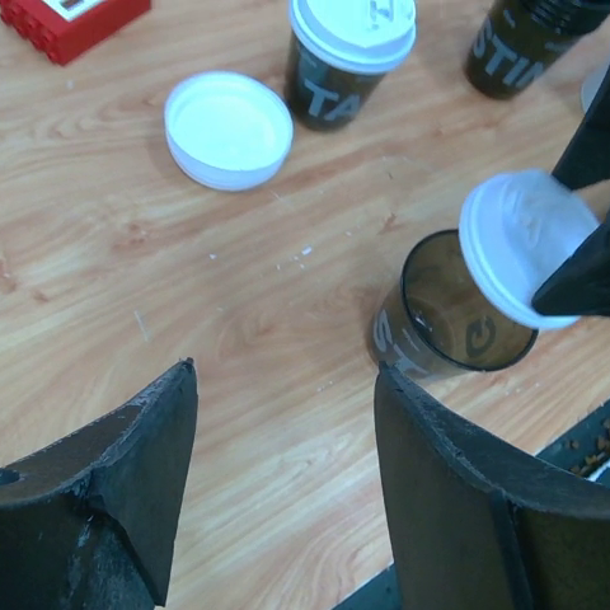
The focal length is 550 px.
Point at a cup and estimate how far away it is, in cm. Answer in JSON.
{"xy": [353, 34], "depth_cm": 35.6}
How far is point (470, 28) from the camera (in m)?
0.54
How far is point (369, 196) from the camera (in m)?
0.44
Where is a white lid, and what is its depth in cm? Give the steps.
Pixel: (226, 115)
Endpoints: (165, 130), (292, 130)
Size in pixels = 292 − 165 = 127 px
Physical size ≈ 9.2 cm
Depth = focal length × physical size ÷ size in pixels = 550 × 9.2 ÷ 127 = 39.8 cm
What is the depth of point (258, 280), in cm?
39.4
